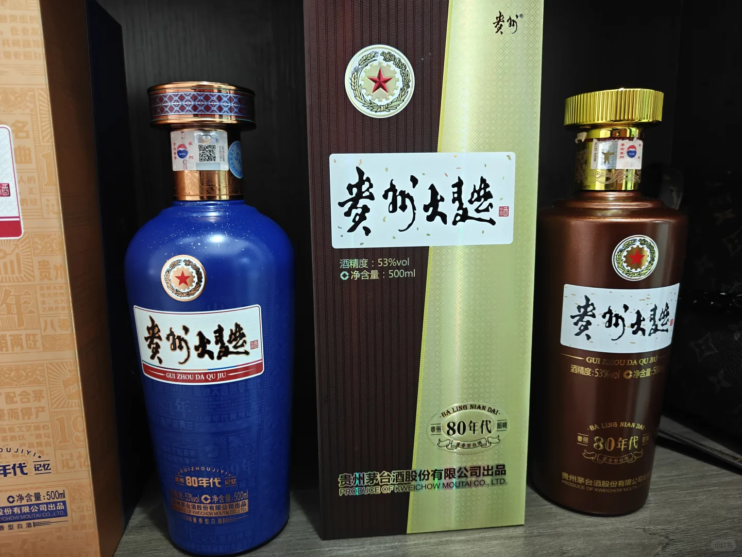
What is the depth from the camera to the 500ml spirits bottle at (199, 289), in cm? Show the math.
Edge pixels: (208, 81), (208, 556)
True span parallel to the image plane ≈ 25.8 cm
Apparent span = 556 − 81 = 475 px
Focal length ≈ 510 px
Depth = focal length × true span ÷ apparent span = 510 × 25.8 ÷ 475 = 27.7 cm
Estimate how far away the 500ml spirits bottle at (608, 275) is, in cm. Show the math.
Edge pixels: (624, 88), (589, 513)
True span parallel to the image plane ≈ 25.2 cm
Apparent span = √((624 − 589)² + (513 − 88)²) = 426 px
Depth = focal length × true span ÷ apparent span = 510 × 25.2 ÷ 426 = 30.2 cm
